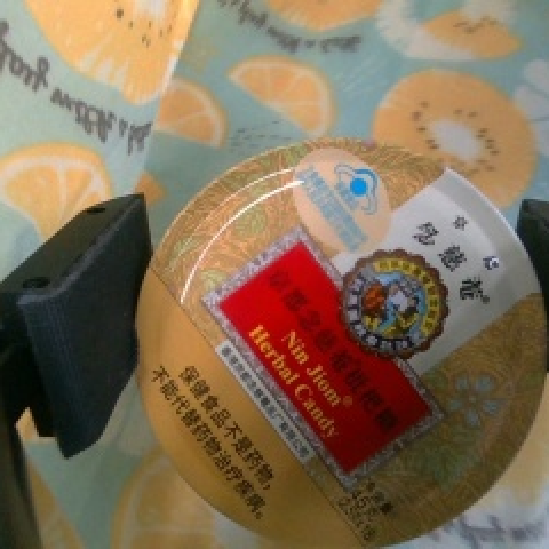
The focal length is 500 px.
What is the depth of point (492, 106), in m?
0.150
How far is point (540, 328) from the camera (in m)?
0.076
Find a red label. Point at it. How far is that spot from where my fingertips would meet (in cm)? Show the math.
Where the fingertips would meet: at (319, 253), depth ~ 10.8 cm
Red label: at (360, 403), depth ~ 7.6 cm
Forward = object depth - fingertip depth = 7.6 - 10.8 = -3.2 cm
Right of the fingertips ~ 0.5 cm
Down from the fingertips ~ 2.4 cm
Total distance = sqrt(forward**2 + right**2 + down**2) = sqrt((-3.2)**2 + 0.5**2 + 2.4**2) = 4.0 cm
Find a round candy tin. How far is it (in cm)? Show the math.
Location: (341, 319)
Edges: (140, 343), (545, 343)
Size in pixels = 545 - 140 = 405 px
Real size ~ 6.3 cm
Distance from the camera = focal length * real size / size in pixels = 500 * 6.3 / 405 = 7.8 cm
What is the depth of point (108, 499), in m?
0.110
